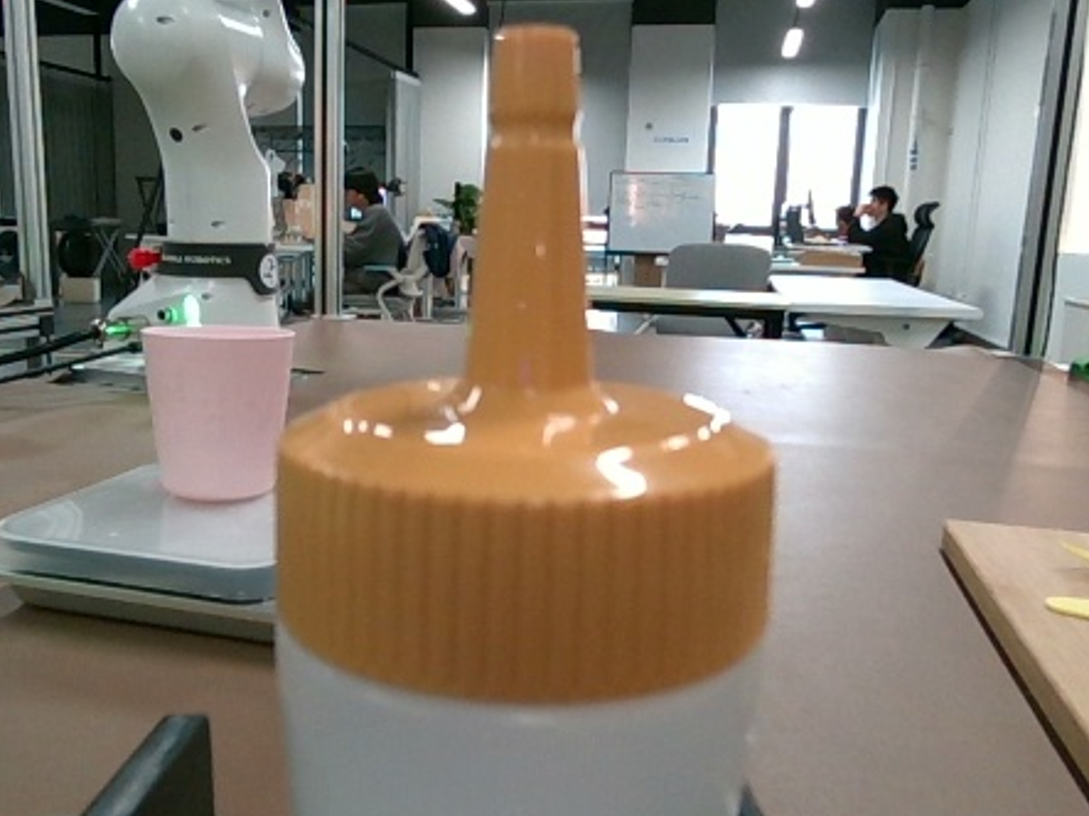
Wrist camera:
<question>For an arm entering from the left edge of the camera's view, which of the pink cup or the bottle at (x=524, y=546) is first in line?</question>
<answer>The pink cup.</answer>
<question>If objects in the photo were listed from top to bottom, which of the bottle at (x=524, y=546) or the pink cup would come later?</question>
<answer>The bottle.</answer>
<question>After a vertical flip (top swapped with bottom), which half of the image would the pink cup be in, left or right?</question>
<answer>Left.</answer>
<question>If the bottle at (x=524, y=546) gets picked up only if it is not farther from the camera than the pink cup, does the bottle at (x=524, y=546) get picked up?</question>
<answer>Yes.</answer>
